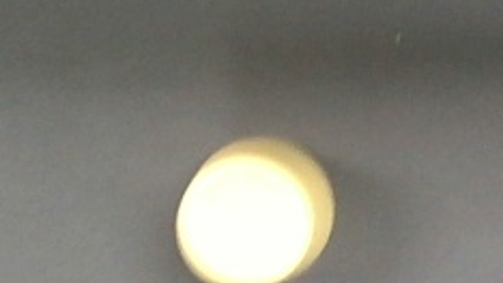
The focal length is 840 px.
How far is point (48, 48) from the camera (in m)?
0.430
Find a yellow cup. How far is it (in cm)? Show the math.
Position in the image: (252, 215)
Endpoints: (202, 165), (306, 269)
Size in the image = sqrt((306 - 202)^2 + (269 - 165)^2) = 147 px
Physical size ≈ 6.4 cm
Distance = focal length * physical size / size in the image = 840 * 6.4 / 147 = 36.6 cm
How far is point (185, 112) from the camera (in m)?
0.435
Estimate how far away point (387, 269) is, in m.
0.445
